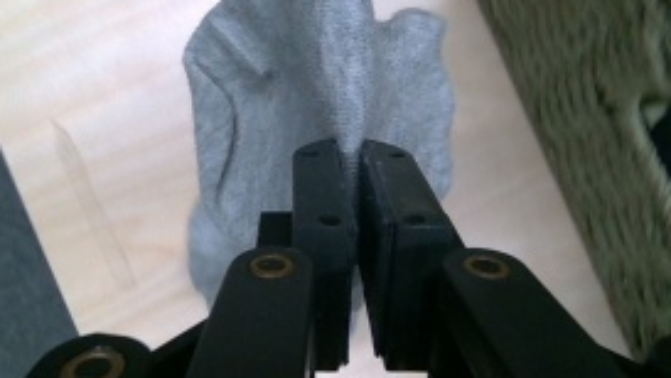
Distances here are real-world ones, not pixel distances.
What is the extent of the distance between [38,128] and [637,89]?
0.255 m

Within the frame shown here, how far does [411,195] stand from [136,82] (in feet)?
0.666

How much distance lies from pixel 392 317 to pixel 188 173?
0.189 meters

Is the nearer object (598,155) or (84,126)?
(598,155)

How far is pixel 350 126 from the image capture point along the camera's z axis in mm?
120

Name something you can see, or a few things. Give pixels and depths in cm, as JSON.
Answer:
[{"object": "pale desk", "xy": [72, 40], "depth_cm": 25.6}]

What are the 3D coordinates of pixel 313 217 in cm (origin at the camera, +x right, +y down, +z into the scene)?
(-0.4, 0.5, 8.7)

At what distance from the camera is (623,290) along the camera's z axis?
0.238 meters

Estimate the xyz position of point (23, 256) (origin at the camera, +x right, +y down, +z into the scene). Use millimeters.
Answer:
(-541, 117, 898)

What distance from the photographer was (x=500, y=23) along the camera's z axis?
0.242 metres

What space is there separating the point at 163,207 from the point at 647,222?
206mm

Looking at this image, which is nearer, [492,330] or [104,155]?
[492,330]

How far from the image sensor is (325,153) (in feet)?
0.381

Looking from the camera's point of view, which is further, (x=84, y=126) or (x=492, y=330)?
(x=84, y=126)

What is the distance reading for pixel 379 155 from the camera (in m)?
0.114

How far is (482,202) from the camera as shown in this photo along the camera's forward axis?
0.257m

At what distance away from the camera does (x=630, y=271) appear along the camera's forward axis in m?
0.225

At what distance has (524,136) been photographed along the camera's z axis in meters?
0.256
